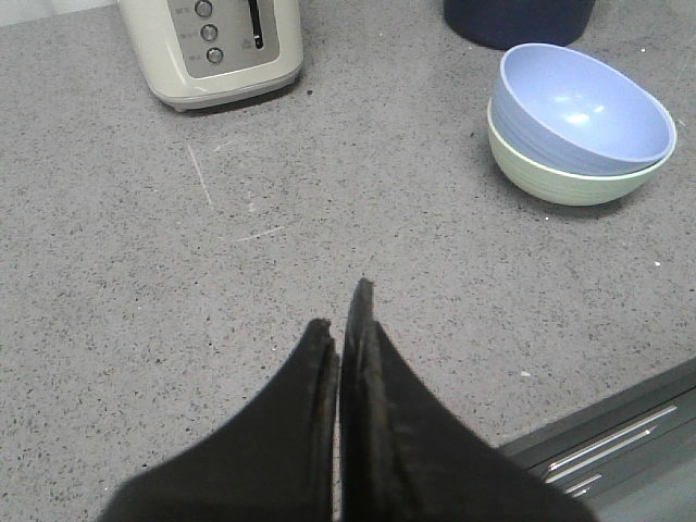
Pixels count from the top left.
Q1. Pixel <9, 92> and pixel <647, 173>: distance?
[A] 0.575 metres
[B] 1.035 metres
[C] 1.863 metres
A1. A

Q2. Pixel <542, 406> is it farther from camera than pixel <9, 92>?
[A] Yes
[B] No
A2. B

Q3. Taking 0.15 metres as the threshold, is pixel <647, 173> beyond it from the camera?
[A] No
[B] Yes
A3. B

Q4. Would pixel <371, 186> be farther from the viewpoint than pixel <83, 109>?
[A] Yes
[B] No
A4. B

Q5. Camera distance of pixel <440, 162>?
[A] 0.455 metres
[B] 0.680 metres
A5. A

